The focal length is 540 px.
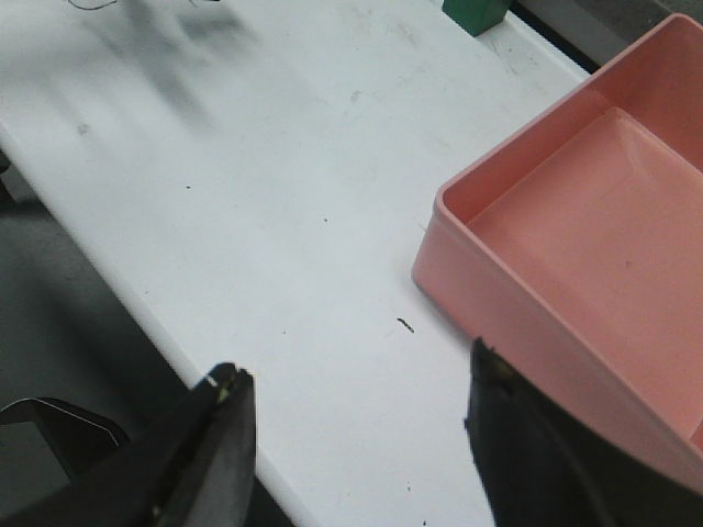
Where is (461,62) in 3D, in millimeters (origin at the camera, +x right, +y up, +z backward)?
(111, 184, -529)

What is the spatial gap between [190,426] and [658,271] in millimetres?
452

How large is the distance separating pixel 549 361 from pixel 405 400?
0.316ft

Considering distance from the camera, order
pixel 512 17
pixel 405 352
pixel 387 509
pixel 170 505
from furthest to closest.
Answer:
pixel 512 17 → pixel 405 352 → pixel 387 509 → pixel 170 505

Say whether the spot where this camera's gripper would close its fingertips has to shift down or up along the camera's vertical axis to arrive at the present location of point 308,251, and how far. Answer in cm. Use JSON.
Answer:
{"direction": "up", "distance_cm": 3.1}

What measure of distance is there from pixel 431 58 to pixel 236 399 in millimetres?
486

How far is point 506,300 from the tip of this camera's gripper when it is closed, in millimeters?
224

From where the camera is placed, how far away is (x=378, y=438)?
1.143 ft

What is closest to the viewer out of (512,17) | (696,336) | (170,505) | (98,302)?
(170,505)

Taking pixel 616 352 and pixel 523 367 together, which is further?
pixel 616 352

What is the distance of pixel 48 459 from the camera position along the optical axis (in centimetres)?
77.1

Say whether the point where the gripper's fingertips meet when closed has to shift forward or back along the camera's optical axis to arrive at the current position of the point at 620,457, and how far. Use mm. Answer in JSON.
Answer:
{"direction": "back", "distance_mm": 42}

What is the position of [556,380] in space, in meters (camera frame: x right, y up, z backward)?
(0.128, -0.080, -0.334)

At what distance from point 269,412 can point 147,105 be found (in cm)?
26.5

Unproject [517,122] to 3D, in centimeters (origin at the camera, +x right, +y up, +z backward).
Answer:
(15.7, 11.9, -50.2)

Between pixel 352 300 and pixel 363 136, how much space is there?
15.4 centimetres

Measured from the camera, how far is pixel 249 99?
18.25 inches

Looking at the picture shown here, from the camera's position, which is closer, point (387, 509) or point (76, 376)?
point (387, 509)

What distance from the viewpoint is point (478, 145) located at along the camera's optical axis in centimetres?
48.1

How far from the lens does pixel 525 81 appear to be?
52.9cm

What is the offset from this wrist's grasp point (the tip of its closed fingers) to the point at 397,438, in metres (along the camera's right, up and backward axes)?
(0.029, -0.089, -0.234)

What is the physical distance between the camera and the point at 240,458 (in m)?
0.103

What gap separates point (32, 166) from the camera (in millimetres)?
399

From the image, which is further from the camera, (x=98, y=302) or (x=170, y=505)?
(x=98, y=302)

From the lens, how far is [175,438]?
0.267 feet

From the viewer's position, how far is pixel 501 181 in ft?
1.359

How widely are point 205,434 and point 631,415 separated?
282 millimetres
